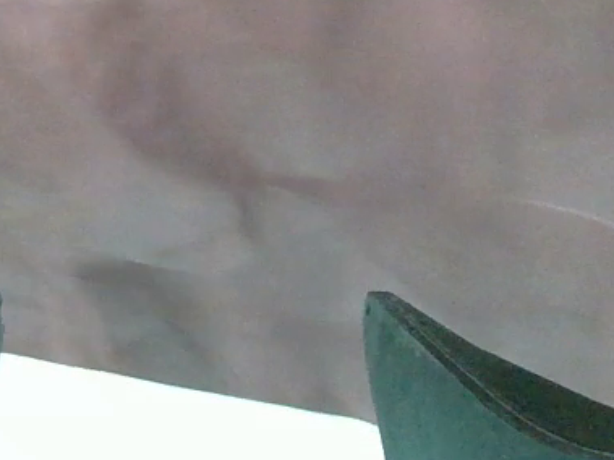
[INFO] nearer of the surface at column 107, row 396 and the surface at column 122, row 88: The surface at column 122, row 88
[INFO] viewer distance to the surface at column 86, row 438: 23.3 centimeters
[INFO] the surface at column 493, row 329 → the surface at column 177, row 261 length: 9.0 centimeters
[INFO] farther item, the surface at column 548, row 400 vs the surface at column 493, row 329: The surface at column 493, row 329
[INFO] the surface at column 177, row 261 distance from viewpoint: 18.7 centimeters
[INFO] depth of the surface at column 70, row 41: 14.8 centimeters
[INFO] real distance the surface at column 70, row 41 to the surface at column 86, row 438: 14.3 centimeters
